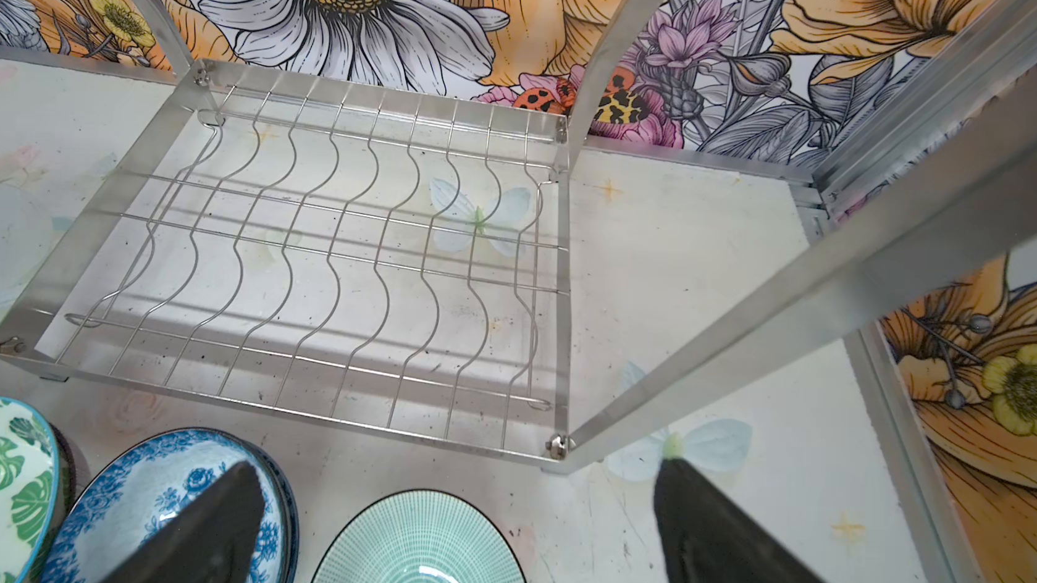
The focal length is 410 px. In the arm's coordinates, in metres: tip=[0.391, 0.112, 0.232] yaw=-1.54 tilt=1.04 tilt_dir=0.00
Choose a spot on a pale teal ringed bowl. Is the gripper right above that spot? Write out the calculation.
Pale teal ringed bowl: at (418, 545)
Going straight down, the gripper lands at: (441, 513)
Gap right in the picture ≈ -0.012 m
Gap up in the picture ≈ -0.014 m
Picture right, in the arm's axes = (cos(yaw), sin(yaw)) = (cos(-1.54), sin(-1.54)) = (0.031, -1.000)
Picture up, in the arm's axes = (-sin(yaw), cos(yaw)) = (1.000, 0.031)
Move = gap right × picture right + gap up × picture up = -0.012 × (0.031, -1.000) + (-0.014) × (1.000, 0.031) = (-0.014, 0.012) m
New position = tip + move = (0.391, 0.112) + (-0.014, 0.012) = (0.377, 0.124) m
Distance to move = √((-0.014)² + 0.012²) = 0.018 m
Lined up (within 0.02 m)? 0.018 < 0.02, so yes
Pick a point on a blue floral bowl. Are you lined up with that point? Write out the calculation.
Blue floral bowl: at (163, 473)
Going straight down, the gripper lands at: (441, 513)
Gap right in the picture ≈ -0.161 m
Gap up in the picture ≈ 0.020 m
Picture right, in the arm's axes = (cos(yaw), sin(yaw)) = (cos(-1.54), sin(-1.54)) = (0.031, -1.000)
Picture up, in the arm's axes = (-sin(yaw), cos(yaw)) = (1.000, 0.031)
Move = gap right × picture right + gap up × picture up = -0.161 × (0.031, -1.000) + 0.020 × (1.000, 0.031) = (0.015, 0.162) m
New position = tip + move = (0.391, 0.112) + (0.015, 0.162) = (0.406, 0.274) m
Distance to move = √(0.015² + 0.162²) = 0.163 m
Lined up (within 0.02 m)? 0.163 ≥ 0.02, so no
